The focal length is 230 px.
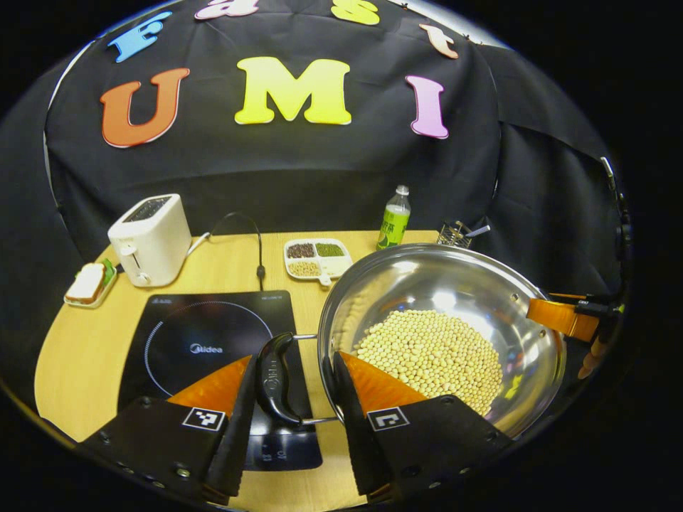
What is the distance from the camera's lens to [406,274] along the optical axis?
9.03 inches

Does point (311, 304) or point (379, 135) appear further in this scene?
point (379, 135)

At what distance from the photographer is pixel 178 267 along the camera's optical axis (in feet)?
1.39

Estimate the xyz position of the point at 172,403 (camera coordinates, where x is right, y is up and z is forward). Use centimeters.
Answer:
(-6.3, -6.9, 5.3)

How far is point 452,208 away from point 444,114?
1.326 ft

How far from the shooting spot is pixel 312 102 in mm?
525

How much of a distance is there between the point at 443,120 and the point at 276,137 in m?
0.58

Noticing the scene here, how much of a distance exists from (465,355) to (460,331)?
0.03 metres

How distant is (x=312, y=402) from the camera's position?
0.23 metres

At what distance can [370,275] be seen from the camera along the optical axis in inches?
7.93

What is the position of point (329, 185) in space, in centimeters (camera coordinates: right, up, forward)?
(-3.1, 24.9, 68.3)

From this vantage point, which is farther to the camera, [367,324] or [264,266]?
[264,266]

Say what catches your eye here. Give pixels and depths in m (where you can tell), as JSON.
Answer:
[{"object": "wooden table", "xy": [84, 340]}, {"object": "steel pot", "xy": [439, 280], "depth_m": 0.240}, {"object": "induction cooktop", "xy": [205, 335], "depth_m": 0.270}]

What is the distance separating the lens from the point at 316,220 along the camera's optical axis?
0.74 m

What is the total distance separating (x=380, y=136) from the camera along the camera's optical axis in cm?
63.1

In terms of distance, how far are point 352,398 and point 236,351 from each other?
24.0 cm

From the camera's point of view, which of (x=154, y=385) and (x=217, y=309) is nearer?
(x=154, y=385)

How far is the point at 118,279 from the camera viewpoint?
0.34 meters
